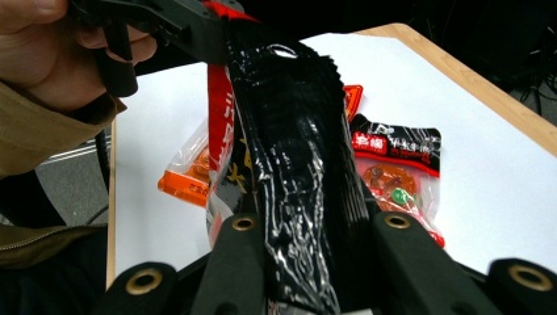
[request] The smaller packet at 396,163 or the spot at 455,277: which one is nearer the camera? Reply in plain English.
[reply] The spot at 455,277 sits closer.
[request] The spot at 86,298 or the spot at 96,213: which one is farther away from the camera? Reply in plain English.
[reply] That's the spot at 96,213.
[request] Which is further into the scene, the spot at 262,40 or the spot at 375,142? Reply in plain English.
[reply] The spot at 375,142 is more distant.
[request] Which is farther from the spot the photo was taken from, the spot at 356,36 or the spot at 118,177? Reply in plain English.
[reply] The spot at 356,36.
